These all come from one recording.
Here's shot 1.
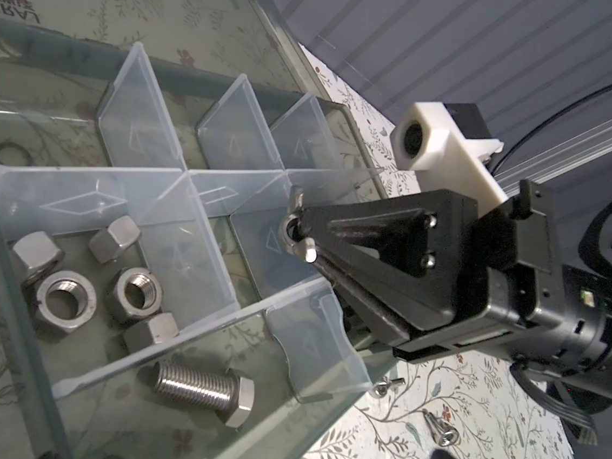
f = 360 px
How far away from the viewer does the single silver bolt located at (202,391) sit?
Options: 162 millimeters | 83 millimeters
162 millimeters
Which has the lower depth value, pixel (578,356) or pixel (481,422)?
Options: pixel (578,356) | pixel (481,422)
pixel (578,356)
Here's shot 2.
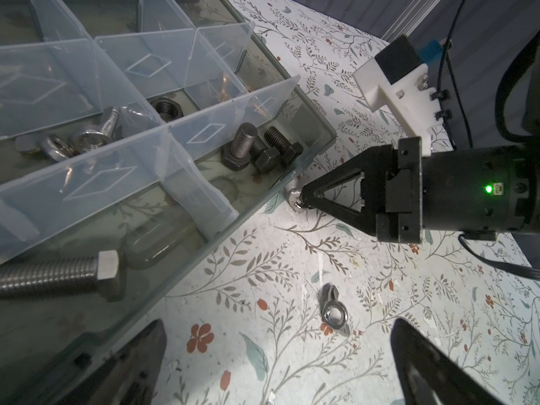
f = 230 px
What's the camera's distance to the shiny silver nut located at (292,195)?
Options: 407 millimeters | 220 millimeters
220 millimeters
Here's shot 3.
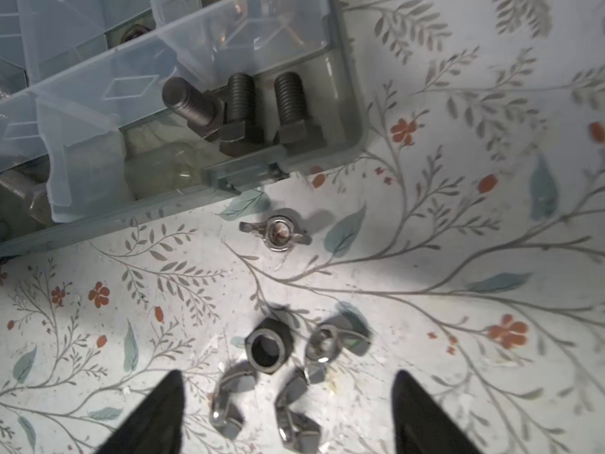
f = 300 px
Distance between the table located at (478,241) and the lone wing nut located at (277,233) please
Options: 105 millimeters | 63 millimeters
105 millimeters
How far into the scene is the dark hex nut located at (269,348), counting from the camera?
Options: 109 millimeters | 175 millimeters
175 millimeters
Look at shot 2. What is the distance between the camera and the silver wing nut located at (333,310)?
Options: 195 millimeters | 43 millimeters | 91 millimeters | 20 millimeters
195 millimeters
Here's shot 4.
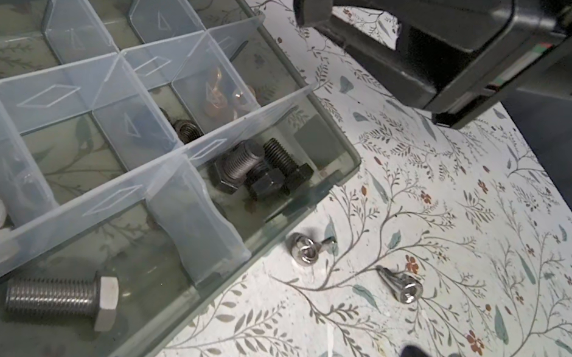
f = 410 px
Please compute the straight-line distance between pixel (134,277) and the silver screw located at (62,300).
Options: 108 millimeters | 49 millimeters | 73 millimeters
49 millimeters
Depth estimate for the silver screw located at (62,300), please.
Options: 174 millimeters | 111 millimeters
174 millimeters
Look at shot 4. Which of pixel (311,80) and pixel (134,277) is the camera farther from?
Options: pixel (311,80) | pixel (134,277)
pixel (311,80)
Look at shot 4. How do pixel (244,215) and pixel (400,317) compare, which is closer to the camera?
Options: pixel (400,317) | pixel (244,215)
pixel (244,215)
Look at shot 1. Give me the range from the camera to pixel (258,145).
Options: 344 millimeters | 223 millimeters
223 millimeters
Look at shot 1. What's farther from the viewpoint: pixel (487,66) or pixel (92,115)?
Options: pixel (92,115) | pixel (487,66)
pixel (487,66)
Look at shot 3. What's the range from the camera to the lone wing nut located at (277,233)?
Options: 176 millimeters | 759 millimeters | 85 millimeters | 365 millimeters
176 millimeters
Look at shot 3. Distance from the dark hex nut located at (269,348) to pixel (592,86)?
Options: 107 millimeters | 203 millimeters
203 millimeters
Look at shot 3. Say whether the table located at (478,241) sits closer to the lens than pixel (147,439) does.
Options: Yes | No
No
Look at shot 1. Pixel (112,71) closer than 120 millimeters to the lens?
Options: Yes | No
No
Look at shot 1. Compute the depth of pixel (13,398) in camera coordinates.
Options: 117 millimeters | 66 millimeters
117 millimeters
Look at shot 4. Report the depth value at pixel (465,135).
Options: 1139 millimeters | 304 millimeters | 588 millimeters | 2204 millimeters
588 millimeters
